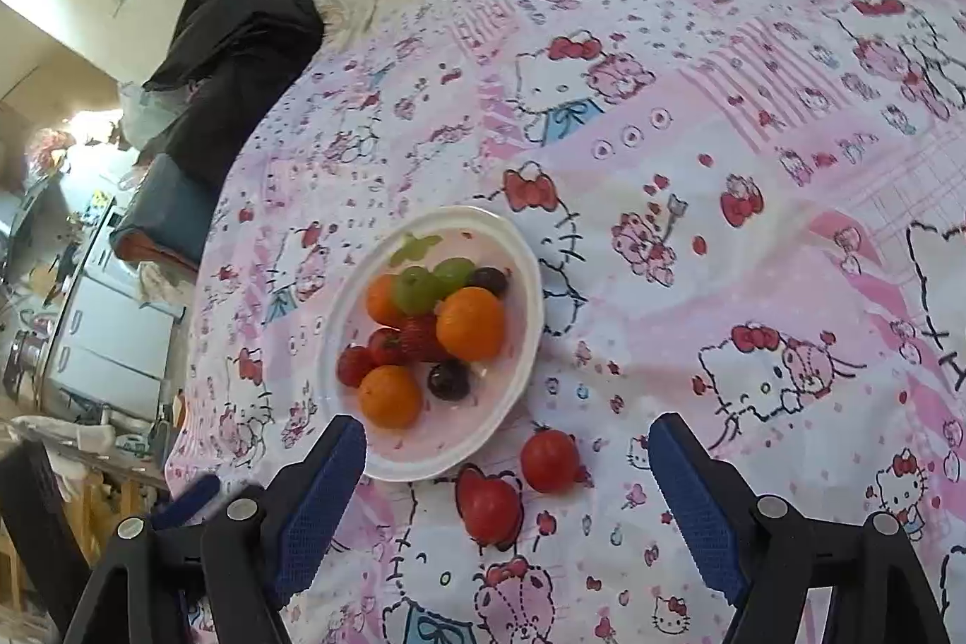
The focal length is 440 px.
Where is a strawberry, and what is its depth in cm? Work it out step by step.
Position in the image: (419, 330)
Edges: (413, 316), (429, 362)
Size in the image = sqrt((429 - 413)**2 + (362 - 316)**2) = 49 px
Physical size ~ 3.2 cm
Depth = focal length * physical size / size in the image = 440 * 3.2 / 49 = 28.7 cm
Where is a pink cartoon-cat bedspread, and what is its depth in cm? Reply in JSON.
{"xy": [780, 130], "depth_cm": 19.8}
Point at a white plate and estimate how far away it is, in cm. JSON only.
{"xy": [447, 433], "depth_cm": 26.6}
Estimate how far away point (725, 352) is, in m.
0.183
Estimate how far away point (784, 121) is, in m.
0.198
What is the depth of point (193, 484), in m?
0.213
